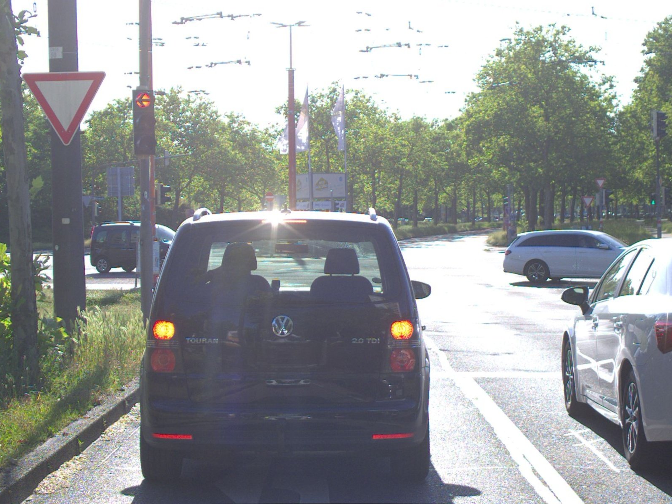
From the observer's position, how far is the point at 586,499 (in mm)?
8129

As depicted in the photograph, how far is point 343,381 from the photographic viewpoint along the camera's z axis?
26.0 ft

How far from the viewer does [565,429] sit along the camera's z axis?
11.2 meters

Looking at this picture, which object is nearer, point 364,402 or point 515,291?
point 364,402

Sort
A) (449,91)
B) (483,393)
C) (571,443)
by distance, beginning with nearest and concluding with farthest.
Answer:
(571,443) → (483,393) → (449,91)

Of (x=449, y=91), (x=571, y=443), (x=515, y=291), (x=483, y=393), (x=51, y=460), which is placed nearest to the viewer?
(x=51, y=460)

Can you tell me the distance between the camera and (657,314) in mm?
8963

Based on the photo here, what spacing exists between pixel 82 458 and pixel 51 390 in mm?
2823

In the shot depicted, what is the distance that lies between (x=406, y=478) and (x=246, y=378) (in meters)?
1.14

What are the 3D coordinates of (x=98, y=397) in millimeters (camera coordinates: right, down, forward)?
(-1880, 1143, 11354)

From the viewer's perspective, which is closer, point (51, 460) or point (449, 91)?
point (51, 460)

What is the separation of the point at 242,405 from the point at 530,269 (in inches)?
1303

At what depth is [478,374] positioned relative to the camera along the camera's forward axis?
15.2 metres

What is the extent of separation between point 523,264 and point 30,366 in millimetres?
29846

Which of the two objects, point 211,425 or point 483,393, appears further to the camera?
point 483,393

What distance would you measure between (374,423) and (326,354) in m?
0.46

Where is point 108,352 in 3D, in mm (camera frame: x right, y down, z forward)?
(-2209, 969, 13977)

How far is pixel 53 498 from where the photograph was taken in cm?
815

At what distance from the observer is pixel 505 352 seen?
708 inches

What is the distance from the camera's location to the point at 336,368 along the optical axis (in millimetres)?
8019

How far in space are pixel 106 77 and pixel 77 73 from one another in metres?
0.29

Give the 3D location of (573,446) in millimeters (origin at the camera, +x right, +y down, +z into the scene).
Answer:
(1671, 1360, 10155)

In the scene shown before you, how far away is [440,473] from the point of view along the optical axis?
911 cm
